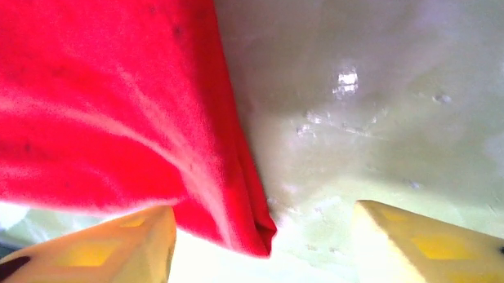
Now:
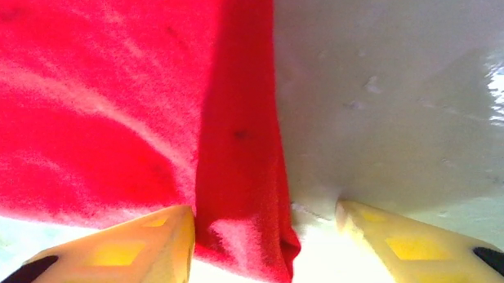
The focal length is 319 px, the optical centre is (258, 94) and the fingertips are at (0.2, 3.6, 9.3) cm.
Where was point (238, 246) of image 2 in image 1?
[224, 230]
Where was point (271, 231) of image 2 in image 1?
[247, 217]
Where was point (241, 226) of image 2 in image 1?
[225, 214]
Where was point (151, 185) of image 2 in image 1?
[167, 184]
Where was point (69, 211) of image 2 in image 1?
[111, 204]
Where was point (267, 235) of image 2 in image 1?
[244, 220]
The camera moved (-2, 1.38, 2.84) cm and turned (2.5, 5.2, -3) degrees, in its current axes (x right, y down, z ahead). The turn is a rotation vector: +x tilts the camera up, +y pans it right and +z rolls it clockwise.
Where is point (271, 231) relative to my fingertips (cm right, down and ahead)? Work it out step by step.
Same point in image 1: (247, 217)
Lens distortion: small
Corrected for the turn = (247, 217) rotated by (-2.5, -5.2, 3) degrees = (210, 233)
Disparity in x = 210 − 271 = -61 px
Pixels from centre = 210 − 258 = -48 px
Depth = (focal length × move right − pixels from centre × move ahead) ÷ disparity = (319 × (-2) − (-48) × 2.84) ÷ (-61) = (-638 − (-136.32)) ÷ (-61) = -501.68 ÷ (-61) = 8.2 cm
Right of the camera = (x − centre x) × depth ÷ focal length = (271 − 258) × 8.2 ÷ 319 = 0.3 cm
Down from the camera = (y − centre y) × depth ÷ focal length = (231 − 94) × 8.2 ÷ 319 = 3.5 cm
Offset = (right, down, depth) − fingertips = (0.3, 3.5, 8.2) − (0.2, 3.6, 9.3) = (0.1, -0.1, -1.1) cm
If I closed now, would that point be between the fingertips? yes
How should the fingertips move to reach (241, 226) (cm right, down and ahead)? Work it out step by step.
Same point in image 1: (225, 214)
Lens distortion: small
Corrected for the turn = (225, 214) rotated by (-2.5, -5.2, 3) degrees = (188, 229)
Disparity in x = 188 − 241 = -53 px
Pixels from centre = 188 − 258 = -70 px
Depth = (focal length × move right − pixels from centre × move ahead) ÷ disparity = (319 × (-2) − (-70) × 2.84) ÷ (-53) = (-638 − (-198.8)) ÷ (-53) = -439.2 ÷ (-53) = 8.3 cm
Right of the camera = (x − centre x) × depth ÷ focal length = (241 − 258) × 8.3 ÷ 319 = -0.4 cm
Down from the camera = (y − centre y) × depth ÷ focal length = (226 − 94) × 8.3 ÷ 319 = 3.4 cm
Offset = (right, down, depth) − fingertips = (-0.4, 3.4, 8.3) − (0.2, 3.6, 9.3) = (-0.6, -0.2, -1.0) cm
If I closed now, would that point be between the fingertips? yes
